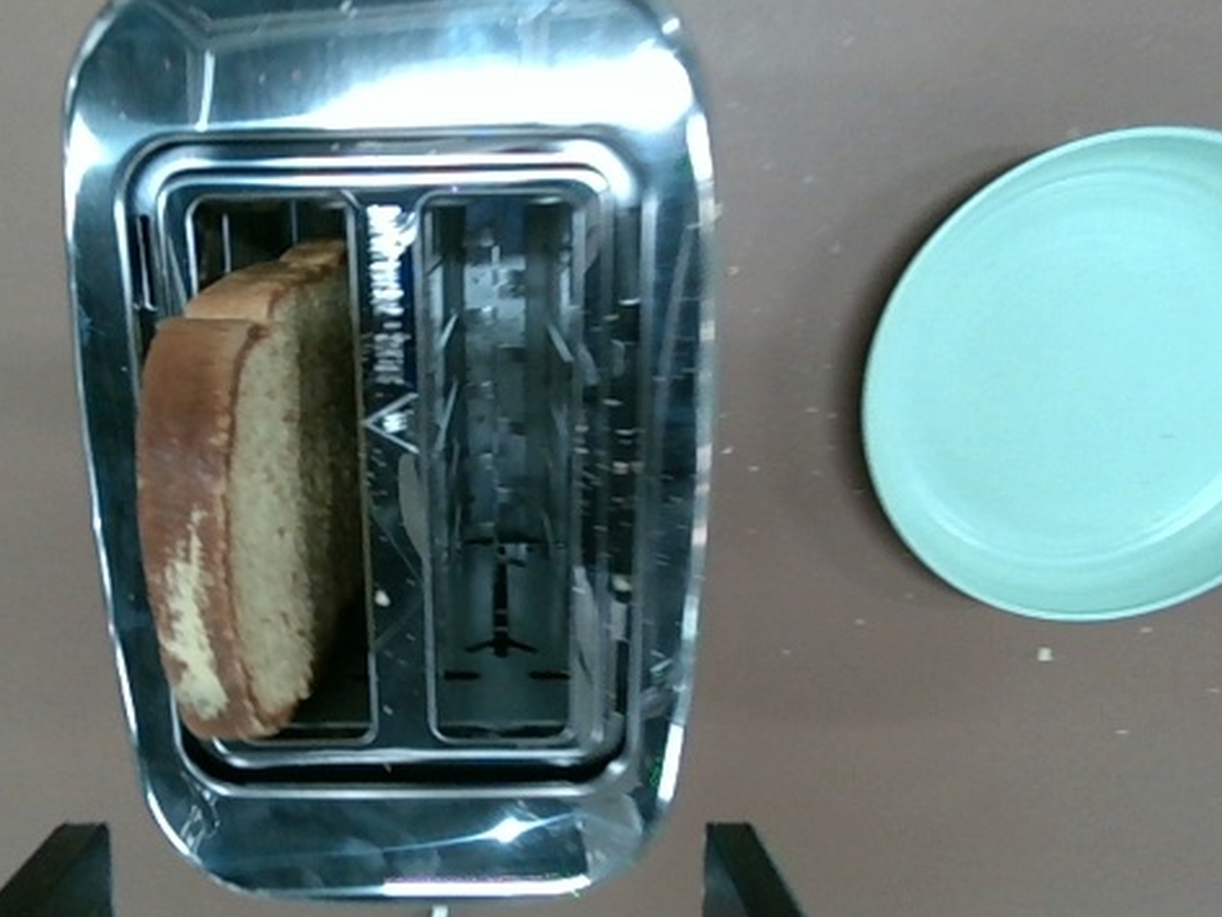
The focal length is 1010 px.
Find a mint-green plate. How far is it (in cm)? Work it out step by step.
Pixel: (1078, 387)
Edges: (1078, 143), (1078, 617)
Apparent span = 617 − 143 = 474 px
Physical span ≈ 19.4 cm
Depth = focal length × physical span ÷ apparent span = 1010 × 19.4 ÷ 474 = 41.3 cm
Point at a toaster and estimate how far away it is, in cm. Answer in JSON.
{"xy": [475, 110], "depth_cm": 21.7}
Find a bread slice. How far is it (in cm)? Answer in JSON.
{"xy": [249, 498], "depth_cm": 21.3}
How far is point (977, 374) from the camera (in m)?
0.409
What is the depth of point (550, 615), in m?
0.280
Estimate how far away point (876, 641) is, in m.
0.449
